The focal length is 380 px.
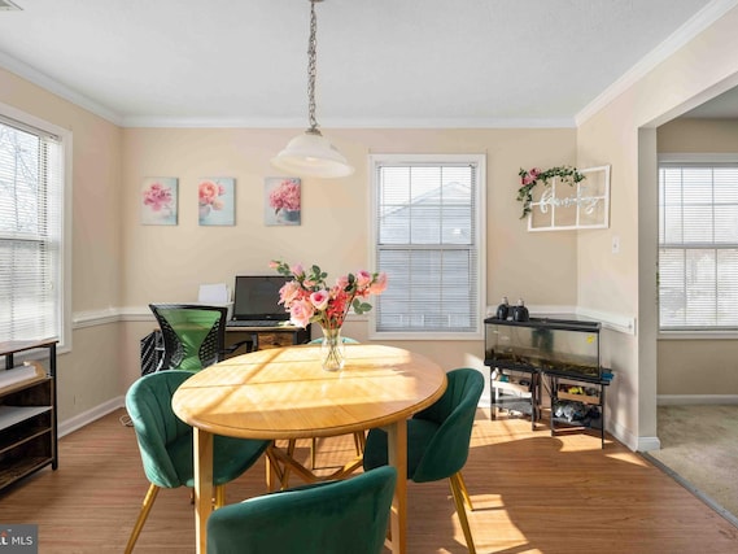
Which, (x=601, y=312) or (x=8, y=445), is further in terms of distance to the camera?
(x=601, y=312)

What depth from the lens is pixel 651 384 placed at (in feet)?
9.35

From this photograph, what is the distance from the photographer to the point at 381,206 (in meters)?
3.73

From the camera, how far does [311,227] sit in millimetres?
3671

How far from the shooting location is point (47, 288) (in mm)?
2936

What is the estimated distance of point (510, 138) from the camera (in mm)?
3678

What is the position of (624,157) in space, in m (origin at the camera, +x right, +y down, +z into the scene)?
(2.01, -0.94, 2.98)

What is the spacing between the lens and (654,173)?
2.81 meters

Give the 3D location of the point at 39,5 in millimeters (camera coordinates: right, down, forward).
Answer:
(-1836, -1511, 2062)

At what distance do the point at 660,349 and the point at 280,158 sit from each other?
13.2 feet

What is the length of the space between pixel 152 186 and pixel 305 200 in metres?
1.50

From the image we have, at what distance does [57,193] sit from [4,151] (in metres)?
0.45

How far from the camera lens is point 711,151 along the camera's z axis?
144 inches

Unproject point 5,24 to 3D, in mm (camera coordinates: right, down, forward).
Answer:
(-2168, -1510, 2205)

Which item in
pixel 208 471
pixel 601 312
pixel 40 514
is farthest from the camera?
pixel 601 312

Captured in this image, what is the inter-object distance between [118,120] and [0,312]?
2.02 m

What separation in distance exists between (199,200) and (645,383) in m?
4.12

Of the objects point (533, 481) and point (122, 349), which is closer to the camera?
point (533, 481)

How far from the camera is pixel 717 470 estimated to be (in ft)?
8.33

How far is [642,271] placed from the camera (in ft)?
9.21

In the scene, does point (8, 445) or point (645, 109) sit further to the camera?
point (645, 109)

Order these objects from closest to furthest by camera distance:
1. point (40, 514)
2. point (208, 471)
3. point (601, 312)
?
point (208, 471) → point (40, 514) → point (601, 312)

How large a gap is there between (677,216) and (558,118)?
59.9 inches
